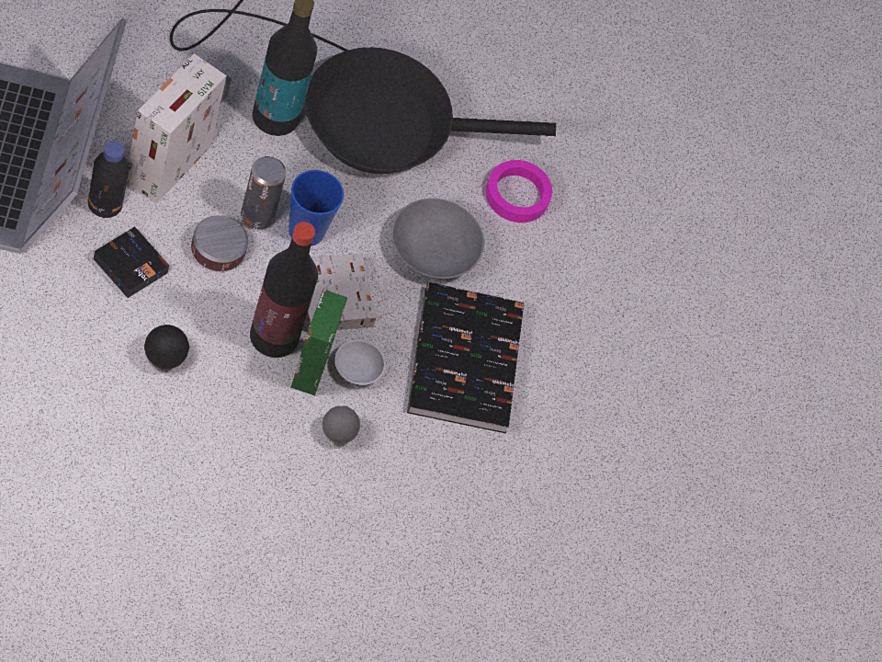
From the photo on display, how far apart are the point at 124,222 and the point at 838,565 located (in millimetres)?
1212

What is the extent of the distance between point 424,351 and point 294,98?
453 mm

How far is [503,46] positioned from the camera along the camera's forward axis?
443.1cm

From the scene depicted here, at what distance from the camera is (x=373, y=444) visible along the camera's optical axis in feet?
13.13

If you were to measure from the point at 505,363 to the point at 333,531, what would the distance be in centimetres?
39.7

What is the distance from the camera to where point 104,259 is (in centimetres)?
404.2

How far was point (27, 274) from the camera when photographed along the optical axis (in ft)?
13.23

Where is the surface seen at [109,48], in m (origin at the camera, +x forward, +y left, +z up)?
(4.046, 0.502, 0.428)

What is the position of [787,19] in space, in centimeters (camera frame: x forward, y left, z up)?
(458.2, -59.6, 53.4)

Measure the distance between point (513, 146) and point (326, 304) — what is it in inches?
22.17

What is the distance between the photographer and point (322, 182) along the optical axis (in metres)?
4.11

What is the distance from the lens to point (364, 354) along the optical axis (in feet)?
13.36

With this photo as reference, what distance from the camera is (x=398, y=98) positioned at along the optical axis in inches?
170.45

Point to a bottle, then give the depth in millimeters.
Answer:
(286,74), 4108 millimeters

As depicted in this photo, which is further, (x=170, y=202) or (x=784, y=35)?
(x=784, y=35)

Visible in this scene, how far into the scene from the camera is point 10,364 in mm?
3949

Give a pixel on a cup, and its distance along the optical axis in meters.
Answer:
(314,201), 4.152 meters

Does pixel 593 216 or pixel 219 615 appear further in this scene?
pixel 593 216

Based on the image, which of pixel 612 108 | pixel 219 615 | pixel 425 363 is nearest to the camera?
pixel 219 615
